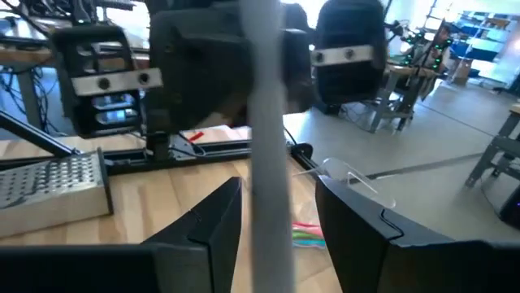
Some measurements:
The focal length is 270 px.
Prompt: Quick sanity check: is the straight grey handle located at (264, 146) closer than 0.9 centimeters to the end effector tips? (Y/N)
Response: N.

